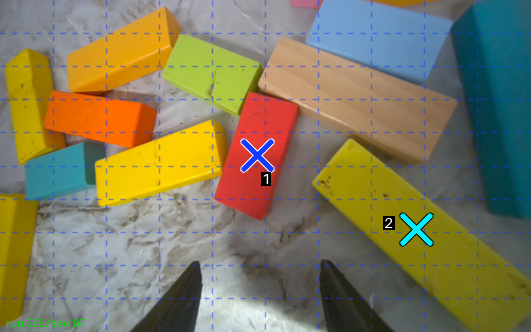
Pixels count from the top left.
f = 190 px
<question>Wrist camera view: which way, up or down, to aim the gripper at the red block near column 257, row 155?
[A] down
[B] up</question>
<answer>[B] up</answer>
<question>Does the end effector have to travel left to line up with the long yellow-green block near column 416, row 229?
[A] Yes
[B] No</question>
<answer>[B] No</answer>
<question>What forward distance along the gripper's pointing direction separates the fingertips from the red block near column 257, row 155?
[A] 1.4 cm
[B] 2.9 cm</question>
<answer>[B] 2.9 cm</answer>
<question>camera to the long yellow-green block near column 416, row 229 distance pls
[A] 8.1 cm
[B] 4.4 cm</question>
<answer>[A] 8.1 cm</answer>
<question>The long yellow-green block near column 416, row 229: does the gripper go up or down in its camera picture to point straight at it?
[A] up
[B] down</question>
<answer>[A] up</answer>
